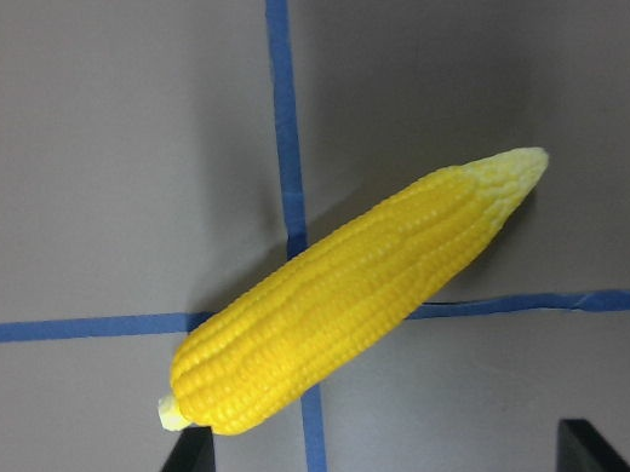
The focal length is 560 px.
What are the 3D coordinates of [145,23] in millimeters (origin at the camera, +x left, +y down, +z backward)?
(74, -93, -250)

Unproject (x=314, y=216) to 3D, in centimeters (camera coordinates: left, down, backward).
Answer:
(0.0, -0.9, -26.3)

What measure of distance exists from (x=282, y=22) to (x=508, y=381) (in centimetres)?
20.1

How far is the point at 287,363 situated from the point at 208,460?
0.08 m

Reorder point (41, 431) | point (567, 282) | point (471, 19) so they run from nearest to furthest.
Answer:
1. point (471, 19)
2. point (567, 282)
3. point (41, 431)

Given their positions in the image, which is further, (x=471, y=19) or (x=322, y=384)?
(x=322, y=384)

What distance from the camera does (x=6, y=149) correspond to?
0.864ft

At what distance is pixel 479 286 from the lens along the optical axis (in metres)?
0.27

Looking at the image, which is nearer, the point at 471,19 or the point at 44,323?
the point at 471,19

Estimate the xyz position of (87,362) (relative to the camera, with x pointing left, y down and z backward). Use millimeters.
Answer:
(112, 63, -283)

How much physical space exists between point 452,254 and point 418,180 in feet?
0.12

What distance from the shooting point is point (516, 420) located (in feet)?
0.91

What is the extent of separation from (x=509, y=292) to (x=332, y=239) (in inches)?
3.74

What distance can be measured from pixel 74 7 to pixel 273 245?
13.6 cm

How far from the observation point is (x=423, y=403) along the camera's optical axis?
10.98 inches

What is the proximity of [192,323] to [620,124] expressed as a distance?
0.724 feet

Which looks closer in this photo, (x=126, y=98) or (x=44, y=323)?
(x=126, y=98)

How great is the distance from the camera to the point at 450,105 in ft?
0.82

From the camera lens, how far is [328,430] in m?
0.28

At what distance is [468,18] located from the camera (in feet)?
0.80

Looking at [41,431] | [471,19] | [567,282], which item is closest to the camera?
[471,19]

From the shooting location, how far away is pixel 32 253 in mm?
273

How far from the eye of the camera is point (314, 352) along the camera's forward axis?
223 mm
